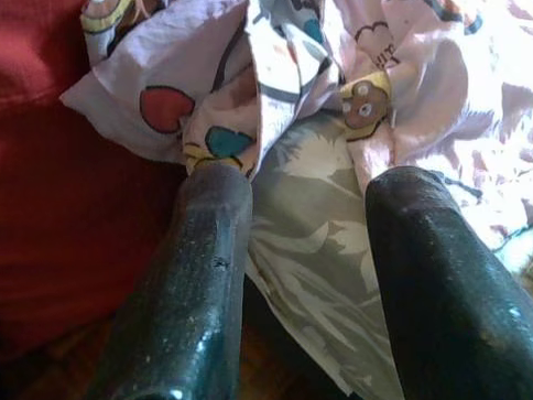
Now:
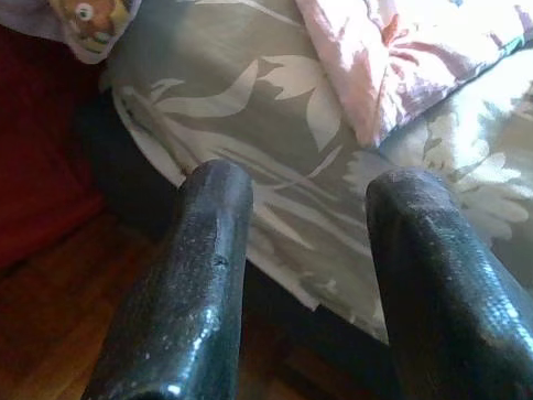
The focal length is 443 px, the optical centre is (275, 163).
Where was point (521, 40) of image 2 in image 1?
[524, 226]
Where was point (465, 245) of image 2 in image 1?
on the gripper
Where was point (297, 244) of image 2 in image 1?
[344, 345]
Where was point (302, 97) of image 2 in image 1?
[358, 254]
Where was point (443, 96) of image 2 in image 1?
hidden
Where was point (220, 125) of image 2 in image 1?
[296, 256]
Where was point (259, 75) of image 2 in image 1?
[329, 234]
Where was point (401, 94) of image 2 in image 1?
hidden
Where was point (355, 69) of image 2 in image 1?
hidden
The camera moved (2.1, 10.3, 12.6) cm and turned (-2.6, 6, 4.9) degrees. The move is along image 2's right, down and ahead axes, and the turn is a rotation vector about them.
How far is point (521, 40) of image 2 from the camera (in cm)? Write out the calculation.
In image 1: (524, 226)
Lens distortion: small
Without the rotation = (524, 226) rotated by (2.6, -6, -4.9) degrees = (469, 185)
Parallax in y = 185 - 40 = 145 px
Pixels from centre = 185 - 163 = 22 px
Depth = (focal length * move down - pixels from centre * move ahead) / parallax = (443 * 10.3 - 22 * 12.6) / 145 = (4562.9 - 277.2) / 145 = 4285.7 / 145 = 29.6 cm
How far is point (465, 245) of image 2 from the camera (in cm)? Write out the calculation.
In image 1: it moves with the camera, so can't triangulate
Estimated depth ~ 6.5 cm
